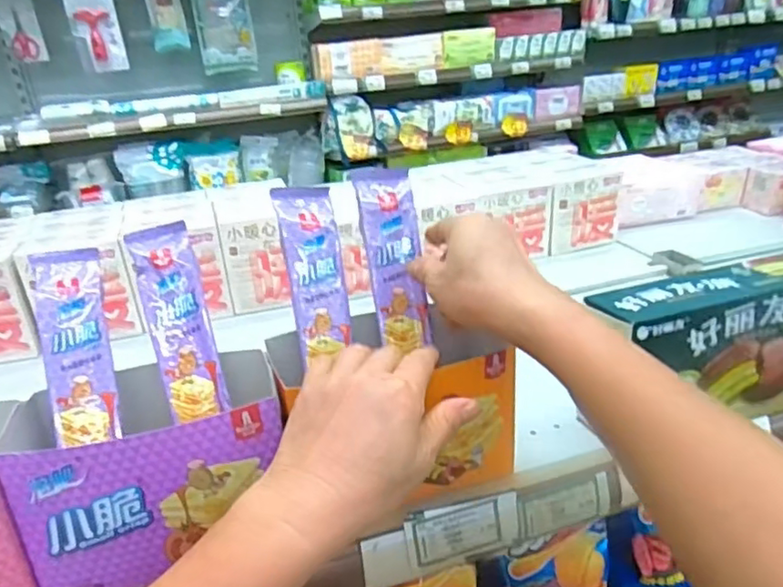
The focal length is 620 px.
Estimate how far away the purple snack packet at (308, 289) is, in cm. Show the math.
Edges: (299, 188), (330, 353)
Physical span ≈ 12.3 cm
Span in the image = √((330 - 299)² + (353 - 188)²) = 168 px
Distance = focal length · physical span / span in the image = 620 · 12.3 / 168 = 45.4 cm
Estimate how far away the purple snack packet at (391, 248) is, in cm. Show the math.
Edges: (378, 168), (412, 350)
Physical span ≈ 13.8 cm
Span in the image = √((412 - 378)² + (350 - 168)²) = 185 px
Distance = focal length · physical span / span in the image = 620 · 13.8 / 185 = 46.2 cm
